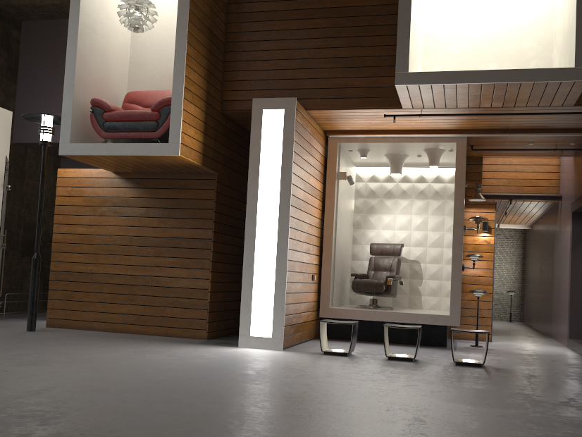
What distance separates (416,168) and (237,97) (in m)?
3.69

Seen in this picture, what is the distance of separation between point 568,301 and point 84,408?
8.31 meters

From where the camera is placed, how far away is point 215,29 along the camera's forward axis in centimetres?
826

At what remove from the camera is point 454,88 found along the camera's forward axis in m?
6.94

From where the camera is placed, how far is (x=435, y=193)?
10.5m

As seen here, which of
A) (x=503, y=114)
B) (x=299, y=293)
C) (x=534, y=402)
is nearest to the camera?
(x=534, y=402)

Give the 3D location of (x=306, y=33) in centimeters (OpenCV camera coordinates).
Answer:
(21, -243, 830)

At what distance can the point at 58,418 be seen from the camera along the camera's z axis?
3556 millimetres

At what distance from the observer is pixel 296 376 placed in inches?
217

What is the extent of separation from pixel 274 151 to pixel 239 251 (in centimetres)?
214

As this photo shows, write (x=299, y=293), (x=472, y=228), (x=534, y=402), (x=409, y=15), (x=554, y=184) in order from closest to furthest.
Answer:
(x=534, y=402), (x=409, y=15), (x=299, y=293), (x=472, y=228), (x=554, y=184)

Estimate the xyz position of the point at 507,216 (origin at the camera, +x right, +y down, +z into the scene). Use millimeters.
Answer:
(4903, -40, 14002)

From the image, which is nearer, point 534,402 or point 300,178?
point 534,402

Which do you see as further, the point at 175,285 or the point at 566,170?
the point at 566,170

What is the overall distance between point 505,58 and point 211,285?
495 centimetres

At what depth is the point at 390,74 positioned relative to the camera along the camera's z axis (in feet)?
26.0

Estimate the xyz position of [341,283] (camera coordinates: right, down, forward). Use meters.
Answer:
(0.81, 1.04, 9.94)

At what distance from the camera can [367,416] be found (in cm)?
396

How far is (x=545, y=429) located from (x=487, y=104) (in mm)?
4585

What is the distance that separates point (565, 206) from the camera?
1062cm

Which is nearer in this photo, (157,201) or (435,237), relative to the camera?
(157,201)

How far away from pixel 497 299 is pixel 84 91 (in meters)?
13.3

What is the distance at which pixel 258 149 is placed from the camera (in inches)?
306
